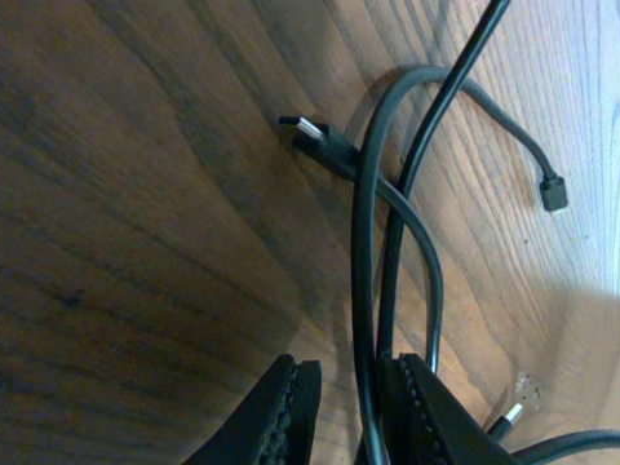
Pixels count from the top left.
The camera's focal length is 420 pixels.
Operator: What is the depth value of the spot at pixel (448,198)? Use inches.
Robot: 6.0 in
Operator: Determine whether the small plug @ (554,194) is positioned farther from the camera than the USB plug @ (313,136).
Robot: yep
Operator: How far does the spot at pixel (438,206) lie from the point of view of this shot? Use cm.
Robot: 14.7 cm
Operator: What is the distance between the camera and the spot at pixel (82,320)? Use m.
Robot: 0.074 m
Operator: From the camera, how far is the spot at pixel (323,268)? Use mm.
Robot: 113 mm
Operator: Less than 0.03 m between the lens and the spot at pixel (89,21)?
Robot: nope
